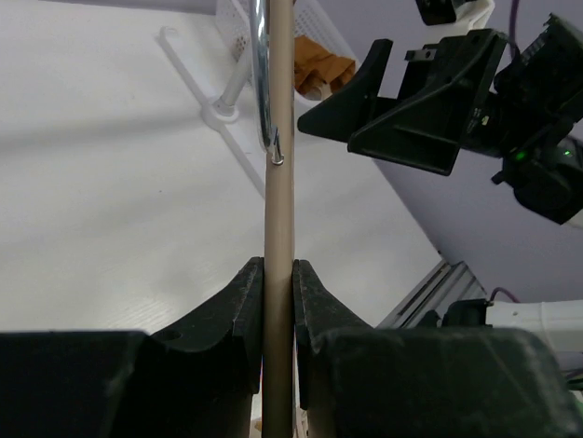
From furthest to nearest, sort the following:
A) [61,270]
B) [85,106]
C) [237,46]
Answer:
1. [237,46]
2. [85,106]
3. [61,270]

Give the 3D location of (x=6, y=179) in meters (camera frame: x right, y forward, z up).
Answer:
(-0.323, 0.411, 0.045)

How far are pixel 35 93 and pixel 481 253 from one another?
2.796ft

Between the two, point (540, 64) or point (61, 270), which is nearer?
point (540, 64)

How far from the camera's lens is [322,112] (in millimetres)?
335

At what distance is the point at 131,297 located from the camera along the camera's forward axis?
0.420m

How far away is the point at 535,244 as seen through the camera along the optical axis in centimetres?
71.6

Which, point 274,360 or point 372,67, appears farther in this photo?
point 372,67

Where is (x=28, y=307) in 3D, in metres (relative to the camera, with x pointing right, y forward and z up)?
(-0.266, 0.364, -0.090)

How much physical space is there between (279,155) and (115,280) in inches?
14.14

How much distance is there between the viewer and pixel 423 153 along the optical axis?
0.882ft

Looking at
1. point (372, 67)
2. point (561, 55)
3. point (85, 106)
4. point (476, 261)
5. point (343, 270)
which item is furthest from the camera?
point (476, 261)

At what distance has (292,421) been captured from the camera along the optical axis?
11.2 cm

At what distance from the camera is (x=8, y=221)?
0.392m

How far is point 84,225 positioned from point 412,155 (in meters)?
0.377

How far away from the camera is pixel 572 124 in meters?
0.300

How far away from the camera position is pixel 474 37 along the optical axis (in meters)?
0.248

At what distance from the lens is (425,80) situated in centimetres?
31.5

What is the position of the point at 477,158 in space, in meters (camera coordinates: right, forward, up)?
(0.378, 0.735, 0.122)

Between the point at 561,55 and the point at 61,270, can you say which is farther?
the point at 61,270

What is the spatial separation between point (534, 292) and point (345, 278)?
17.34 inches

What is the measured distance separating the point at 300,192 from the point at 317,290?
55.6 cm
